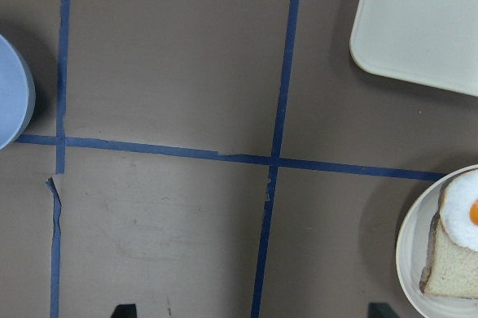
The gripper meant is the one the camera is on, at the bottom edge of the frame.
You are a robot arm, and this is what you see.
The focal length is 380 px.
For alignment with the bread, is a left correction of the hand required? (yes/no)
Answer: no
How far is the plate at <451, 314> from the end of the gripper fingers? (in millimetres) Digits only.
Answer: 400
